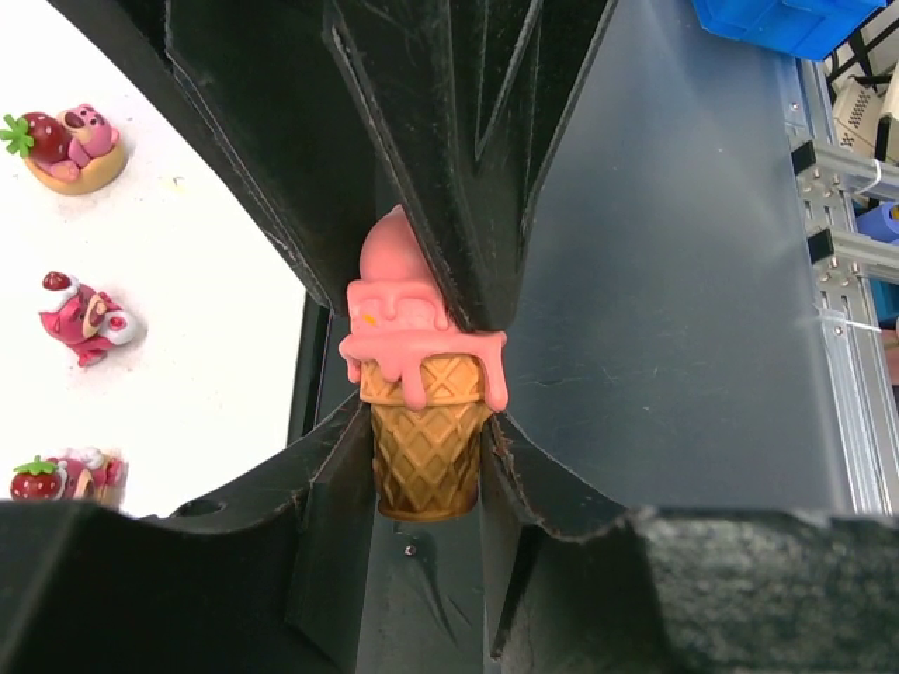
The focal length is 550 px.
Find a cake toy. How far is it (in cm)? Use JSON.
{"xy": [73, 150], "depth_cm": 36.5}
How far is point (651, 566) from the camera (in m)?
0.032
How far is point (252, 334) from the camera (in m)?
0.399
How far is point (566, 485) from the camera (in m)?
0.087
